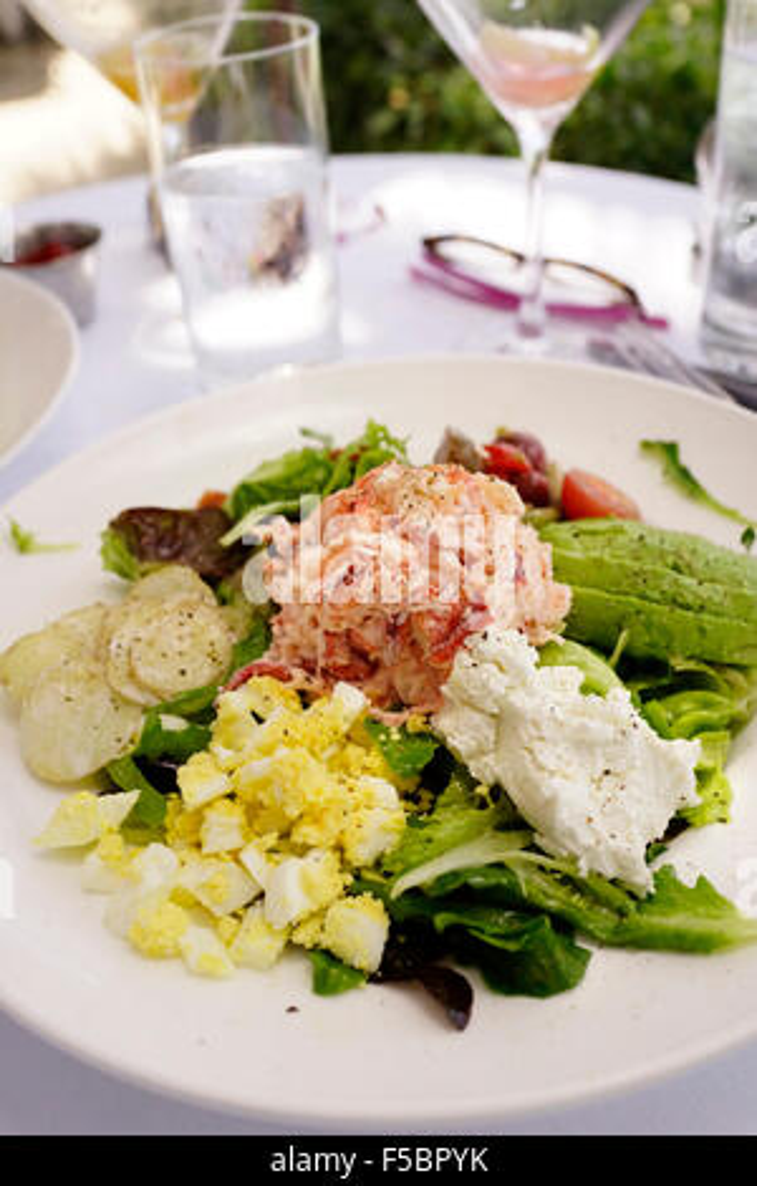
How long is the drinking glass at (243, 187) in actual size?
Answer: I'd put the drinking glass at (243, 187) at 14.7 cm.
Measure the cherry tomato slice at (594, 498) for me, longest side.
Answer: I'd put the cherry tomato slice at (594, 498) at 2.9 cm.
how far between the sunglasses at (508, 266) and the white goat cheese at (566, 755)
Answer: That's roughly 39.2 cm.
What's the actual width across the drinking glass at (243, 187)?
Answer: 7.0 cm or so.
